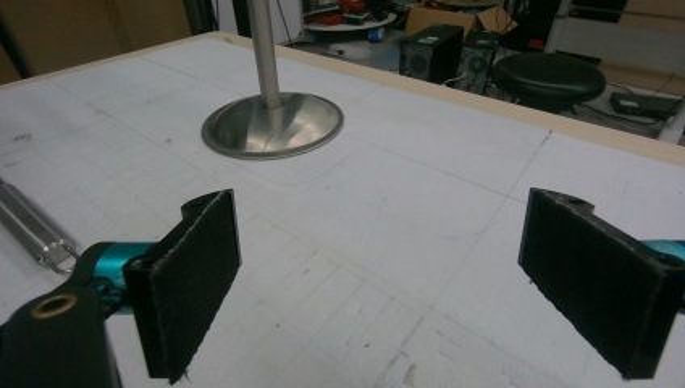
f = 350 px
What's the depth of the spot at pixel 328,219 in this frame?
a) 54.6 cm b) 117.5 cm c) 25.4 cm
c) 25.4 cm

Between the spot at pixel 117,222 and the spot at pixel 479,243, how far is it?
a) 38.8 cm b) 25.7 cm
b) 25.7 cm

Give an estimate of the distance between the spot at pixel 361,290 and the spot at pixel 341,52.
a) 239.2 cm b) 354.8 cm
a) 239.2 cm

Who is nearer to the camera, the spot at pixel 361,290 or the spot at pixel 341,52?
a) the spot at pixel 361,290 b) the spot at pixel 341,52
a) the spot at pixel 361,290

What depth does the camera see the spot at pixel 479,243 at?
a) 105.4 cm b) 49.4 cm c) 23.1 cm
c) 23.1 cm

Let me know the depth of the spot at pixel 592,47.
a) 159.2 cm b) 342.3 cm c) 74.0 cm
a) 159.2 cm

